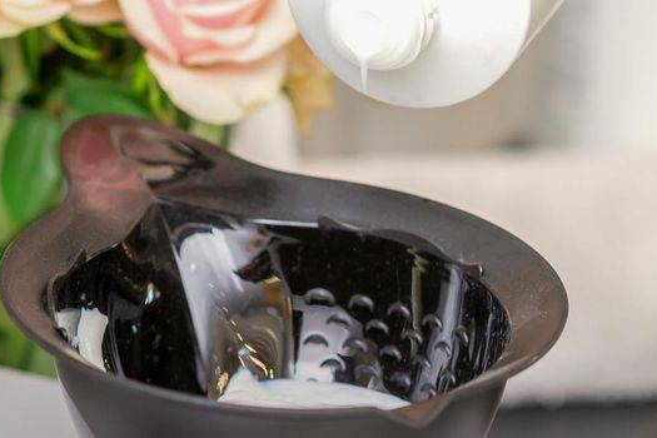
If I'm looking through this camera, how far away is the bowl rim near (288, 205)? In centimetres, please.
64.8 cm.
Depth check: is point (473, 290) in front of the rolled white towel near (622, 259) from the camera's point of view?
Yes.
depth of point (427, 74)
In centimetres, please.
59.7 cm.
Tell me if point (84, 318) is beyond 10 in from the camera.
Yes.
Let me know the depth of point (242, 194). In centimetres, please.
65.4 cm.
